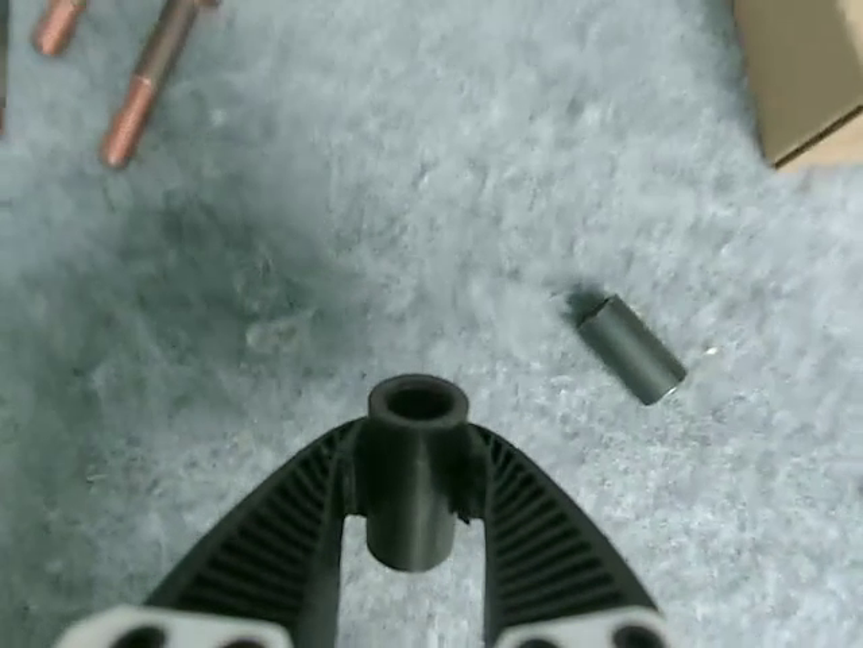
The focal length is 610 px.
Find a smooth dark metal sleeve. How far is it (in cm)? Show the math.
Position in the image: (612, 330)
Endpoints: (593, 309), (669, 392)
Apparent size = √((669 − 593)² + (392 − 309)²) = 113 px
True size ≈ 3.4 cm
Distance from the camera = focal length × true size / apparent size = 610 × 3.4 / 113 = 18.4 cm
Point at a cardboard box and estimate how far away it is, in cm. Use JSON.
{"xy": [801, 43], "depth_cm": 19.3}
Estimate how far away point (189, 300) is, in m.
0.198
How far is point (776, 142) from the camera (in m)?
0.212
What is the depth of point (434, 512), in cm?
11.5
